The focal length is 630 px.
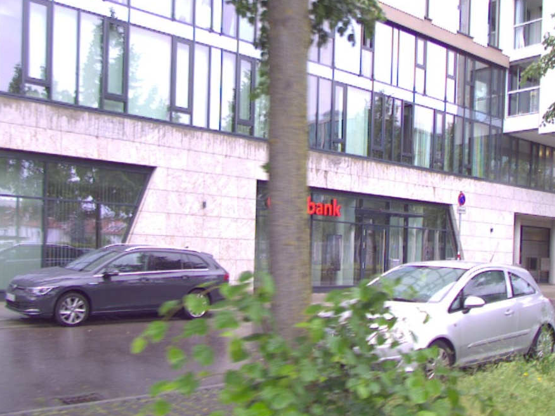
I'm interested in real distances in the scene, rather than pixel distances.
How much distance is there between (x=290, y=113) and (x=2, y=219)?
13798mm

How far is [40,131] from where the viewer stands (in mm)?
15534

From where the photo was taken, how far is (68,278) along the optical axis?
37.9ft

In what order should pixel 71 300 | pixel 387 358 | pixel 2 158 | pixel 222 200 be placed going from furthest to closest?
pixel 222 200 → pixel 2 158 → pixel 71 300 → pixel 387 358

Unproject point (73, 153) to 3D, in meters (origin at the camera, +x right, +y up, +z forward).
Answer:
(-5.11, 1.31, 16.02)

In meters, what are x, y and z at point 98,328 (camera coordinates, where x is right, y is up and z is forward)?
(-3.25, -2.11, 11.33)

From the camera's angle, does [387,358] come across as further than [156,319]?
Yes

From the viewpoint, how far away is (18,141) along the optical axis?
599 inches

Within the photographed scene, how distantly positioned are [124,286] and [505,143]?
81.9 ft

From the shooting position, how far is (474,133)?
1083 inches

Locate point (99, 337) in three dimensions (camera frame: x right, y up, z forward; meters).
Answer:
(-3.00, -2.10, 10.49)

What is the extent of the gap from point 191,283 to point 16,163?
595cm

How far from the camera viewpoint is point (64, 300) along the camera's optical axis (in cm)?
1137

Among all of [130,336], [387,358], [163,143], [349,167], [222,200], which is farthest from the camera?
[349,167]

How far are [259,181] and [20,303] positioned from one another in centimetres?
990

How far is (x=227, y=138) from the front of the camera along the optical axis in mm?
19019

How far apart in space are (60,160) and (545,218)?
2771 cm

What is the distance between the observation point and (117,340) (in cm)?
1022

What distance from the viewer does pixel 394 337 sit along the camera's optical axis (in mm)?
6833

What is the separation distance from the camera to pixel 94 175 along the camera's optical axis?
58.7 feet

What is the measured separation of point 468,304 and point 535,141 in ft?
85.5

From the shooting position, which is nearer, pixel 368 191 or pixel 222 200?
pixel 222 200

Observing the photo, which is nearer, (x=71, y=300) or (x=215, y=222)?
(x=71, y=300)
